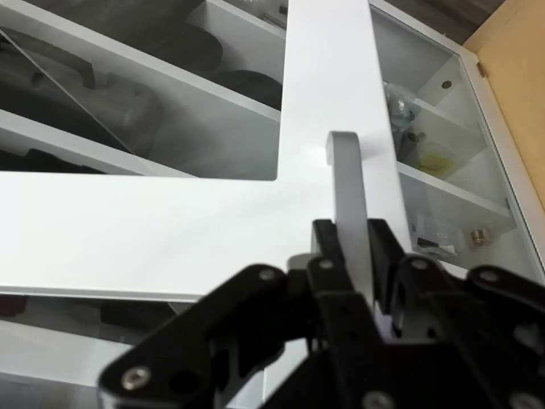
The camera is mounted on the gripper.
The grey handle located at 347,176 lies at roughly 18 cm from the camera.
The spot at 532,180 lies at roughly 96 cm from the camera.
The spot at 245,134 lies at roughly 74 cm from the camera.
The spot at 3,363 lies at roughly 36 cm from the camera.
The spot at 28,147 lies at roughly 51 cm from the camera.
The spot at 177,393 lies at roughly 8 cm from the camera.
